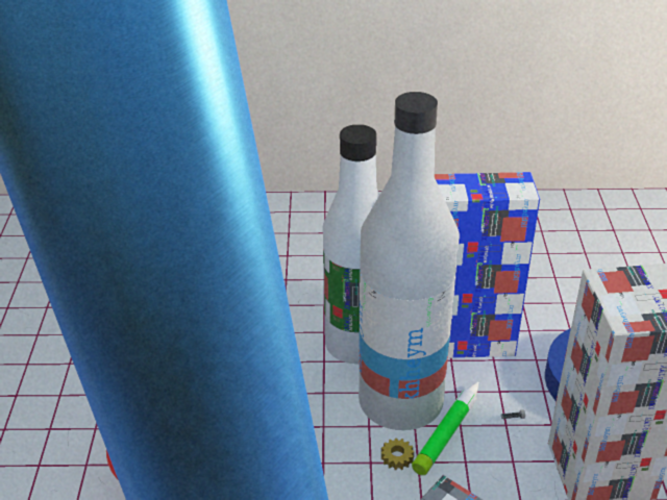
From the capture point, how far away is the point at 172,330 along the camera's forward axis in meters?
0.27

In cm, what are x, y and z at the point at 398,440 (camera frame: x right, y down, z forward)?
(5.5, 16.1, 79.9)

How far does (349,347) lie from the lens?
0.87 metres

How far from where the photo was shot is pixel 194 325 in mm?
274

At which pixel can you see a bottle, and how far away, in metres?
(406,279), 0.712 metres

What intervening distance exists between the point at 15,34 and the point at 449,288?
0.55 meters

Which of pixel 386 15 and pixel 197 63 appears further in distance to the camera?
pixel 386 15

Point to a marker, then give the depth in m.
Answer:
[444,430], 0.798 m

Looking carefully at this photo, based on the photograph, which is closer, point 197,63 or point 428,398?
point 197,63

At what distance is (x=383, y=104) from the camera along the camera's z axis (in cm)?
103.2

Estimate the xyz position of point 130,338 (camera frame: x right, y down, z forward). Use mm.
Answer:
(-58, 25, 273)

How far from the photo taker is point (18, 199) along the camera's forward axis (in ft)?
0.86

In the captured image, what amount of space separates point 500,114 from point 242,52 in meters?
0.29

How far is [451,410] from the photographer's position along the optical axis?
0.82 meters

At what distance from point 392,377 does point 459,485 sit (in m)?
0.10

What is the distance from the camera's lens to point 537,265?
99.2 centimetres

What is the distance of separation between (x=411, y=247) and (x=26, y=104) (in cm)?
48.5

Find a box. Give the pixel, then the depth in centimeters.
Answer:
(490, 258), 81.2 centimeters

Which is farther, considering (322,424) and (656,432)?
(322,424)

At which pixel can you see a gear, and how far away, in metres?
[397,448], 0.797 metres

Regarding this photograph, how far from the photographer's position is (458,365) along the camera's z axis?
0.88 m
